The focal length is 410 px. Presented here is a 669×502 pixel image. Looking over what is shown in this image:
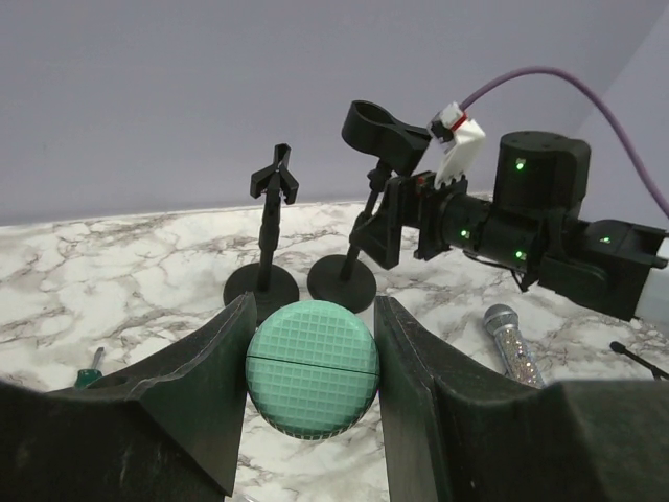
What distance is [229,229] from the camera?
68.1 centimetres

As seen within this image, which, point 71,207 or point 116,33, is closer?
point 116,33

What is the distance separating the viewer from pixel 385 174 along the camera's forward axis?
455 millimetres

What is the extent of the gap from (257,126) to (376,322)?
55.4 centimetres

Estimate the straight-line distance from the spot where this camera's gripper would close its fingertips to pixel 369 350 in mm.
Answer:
41

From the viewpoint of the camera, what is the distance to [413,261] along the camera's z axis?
2.364 ft

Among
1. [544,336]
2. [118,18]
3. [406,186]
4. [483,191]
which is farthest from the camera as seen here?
[483,191]

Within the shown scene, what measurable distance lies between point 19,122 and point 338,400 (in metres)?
0.604

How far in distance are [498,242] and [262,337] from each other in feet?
1.062

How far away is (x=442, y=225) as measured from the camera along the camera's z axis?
0.426 metres

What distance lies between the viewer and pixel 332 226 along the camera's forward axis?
0.739 m

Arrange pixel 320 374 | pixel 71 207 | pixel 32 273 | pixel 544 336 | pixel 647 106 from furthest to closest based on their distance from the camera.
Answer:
pixel 647 106 → pixel 544 336 → pixel 71 207 → pixel 32 273 → pixel 320 374

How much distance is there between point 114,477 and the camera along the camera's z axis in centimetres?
5.7

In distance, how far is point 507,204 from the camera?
362 mm

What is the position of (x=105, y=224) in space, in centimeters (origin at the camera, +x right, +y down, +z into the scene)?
(-36.3, -4.9, 63.5)

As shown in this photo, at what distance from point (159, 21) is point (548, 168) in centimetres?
45.9

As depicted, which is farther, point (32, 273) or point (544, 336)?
point (544, 336)

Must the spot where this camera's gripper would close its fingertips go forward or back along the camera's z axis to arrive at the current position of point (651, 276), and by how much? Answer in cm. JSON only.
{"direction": "forward", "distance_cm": 15.4}

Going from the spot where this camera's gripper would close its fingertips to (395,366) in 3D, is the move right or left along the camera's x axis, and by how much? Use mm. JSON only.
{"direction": "right", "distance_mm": 21}

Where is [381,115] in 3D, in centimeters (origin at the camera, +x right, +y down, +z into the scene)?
(4.6, -14.8, 43.2)

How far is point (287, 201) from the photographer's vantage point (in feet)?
1.477

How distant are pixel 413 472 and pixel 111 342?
52.6 centimetres

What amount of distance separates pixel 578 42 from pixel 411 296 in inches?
20.83

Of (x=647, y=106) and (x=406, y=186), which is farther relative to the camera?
(x=647, y=106)

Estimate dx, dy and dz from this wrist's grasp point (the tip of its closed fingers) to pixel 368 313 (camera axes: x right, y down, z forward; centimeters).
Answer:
(5.4, 6.8, 47.3)

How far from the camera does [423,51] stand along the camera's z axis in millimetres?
621

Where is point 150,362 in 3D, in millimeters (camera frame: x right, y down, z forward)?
(-40, 23, 87)
